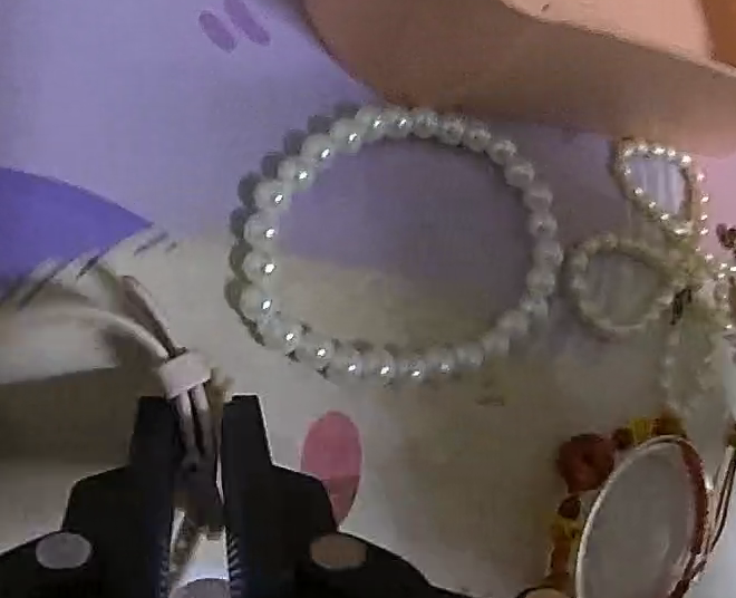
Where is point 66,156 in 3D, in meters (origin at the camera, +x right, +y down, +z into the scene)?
(-0.060, -0.029, 0.126)

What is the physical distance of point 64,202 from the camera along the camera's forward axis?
0.411ft

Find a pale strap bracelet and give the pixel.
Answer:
[76,349]

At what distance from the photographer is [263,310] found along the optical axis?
135 mm

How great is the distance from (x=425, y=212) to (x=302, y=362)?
45mm

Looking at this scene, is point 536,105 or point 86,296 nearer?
point 86,296

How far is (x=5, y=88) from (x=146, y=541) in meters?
0.099

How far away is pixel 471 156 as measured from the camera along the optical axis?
16.4 cm

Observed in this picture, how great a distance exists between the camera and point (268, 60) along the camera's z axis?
14.7 cm

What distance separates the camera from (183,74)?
13.9 centimetres

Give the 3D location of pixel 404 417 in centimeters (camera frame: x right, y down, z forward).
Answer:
(0.8, 2.6, 14.8)

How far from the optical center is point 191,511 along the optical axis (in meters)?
0.126

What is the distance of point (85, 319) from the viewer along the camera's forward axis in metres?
0.124

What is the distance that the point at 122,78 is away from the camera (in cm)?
13.3

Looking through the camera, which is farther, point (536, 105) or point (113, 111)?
point (536, 105)

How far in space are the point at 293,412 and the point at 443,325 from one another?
1.56 inches

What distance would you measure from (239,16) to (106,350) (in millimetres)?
81

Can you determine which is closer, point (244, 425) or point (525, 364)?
point (244, 425)
